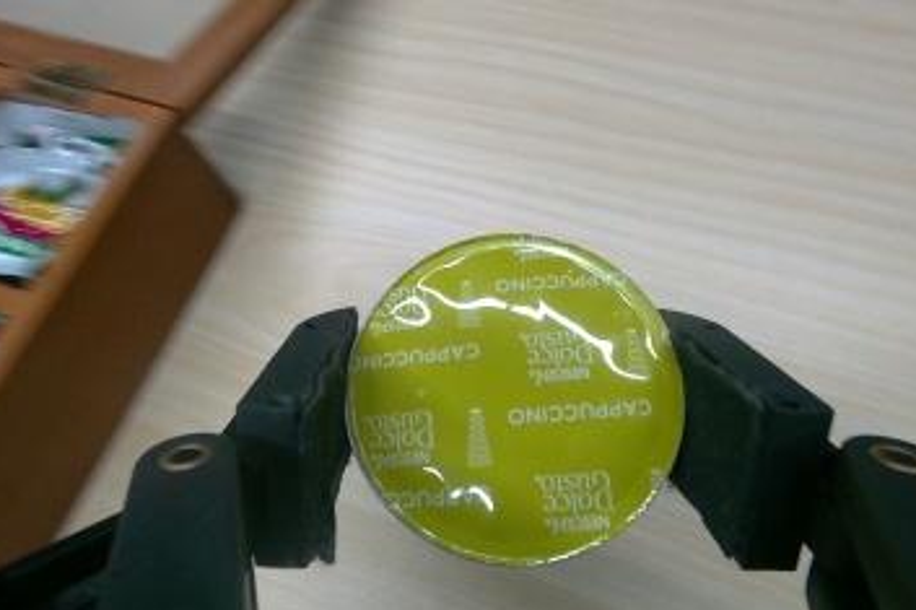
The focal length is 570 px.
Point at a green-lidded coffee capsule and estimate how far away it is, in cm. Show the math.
Pixel: (517, 385)
Opposite edges: (349, 399), (681, 399)
Apparent size = 681 - 349 = 332 px
Actual size ≈ 4.8 cm
Depth = focal length * actual size / apparent size = 570 * 4.8 / 332 = 8.2 cm
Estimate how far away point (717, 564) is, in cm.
14.9
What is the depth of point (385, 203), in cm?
20.4
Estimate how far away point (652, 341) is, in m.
0.082
